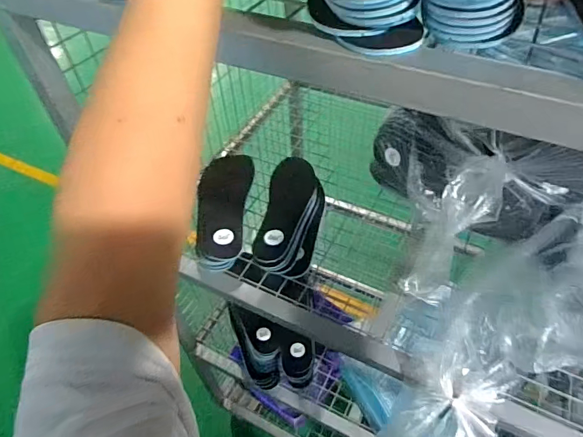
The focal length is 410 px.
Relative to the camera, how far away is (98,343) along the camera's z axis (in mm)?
178

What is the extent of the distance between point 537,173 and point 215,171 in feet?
1.50

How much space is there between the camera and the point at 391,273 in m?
0.57

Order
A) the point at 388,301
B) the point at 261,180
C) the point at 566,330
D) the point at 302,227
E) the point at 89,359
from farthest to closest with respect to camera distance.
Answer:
1. the point at 261,180
2. the point at 302,227
3. the point at 388,301
4. the point at 566,330
5. the point at 89,359

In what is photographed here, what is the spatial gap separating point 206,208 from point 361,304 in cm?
28.2

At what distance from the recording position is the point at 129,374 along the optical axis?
180mm

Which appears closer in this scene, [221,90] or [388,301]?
[388,301]

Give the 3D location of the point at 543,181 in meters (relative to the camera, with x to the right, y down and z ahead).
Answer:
(0.294, -0.043, 0.483)

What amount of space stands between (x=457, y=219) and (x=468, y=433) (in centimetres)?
23.5

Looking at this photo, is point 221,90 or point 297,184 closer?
point 297,184

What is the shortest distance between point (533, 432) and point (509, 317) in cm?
12.6

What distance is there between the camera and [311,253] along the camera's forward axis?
23.84 inches

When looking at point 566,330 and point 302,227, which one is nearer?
point 566,330

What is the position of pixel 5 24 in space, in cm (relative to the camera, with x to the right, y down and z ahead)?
(-25.2, -17.1, 36.4)

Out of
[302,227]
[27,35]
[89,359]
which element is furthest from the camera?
[302,227]

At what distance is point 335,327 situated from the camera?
53.4 cm

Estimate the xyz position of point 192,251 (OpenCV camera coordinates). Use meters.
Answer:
(-0.143, 0.048, 0.600)

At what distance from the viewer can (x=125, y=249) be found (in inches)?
7.21

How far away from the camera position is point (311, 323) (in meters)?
0.54

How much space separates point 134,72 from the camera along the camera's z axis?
17.6 cm

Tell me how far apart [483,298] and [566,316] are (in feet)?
0.30

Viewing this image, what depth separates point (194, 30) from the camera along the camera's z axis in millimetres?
190

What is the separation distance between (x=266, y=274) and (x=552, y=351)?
13.88 inches
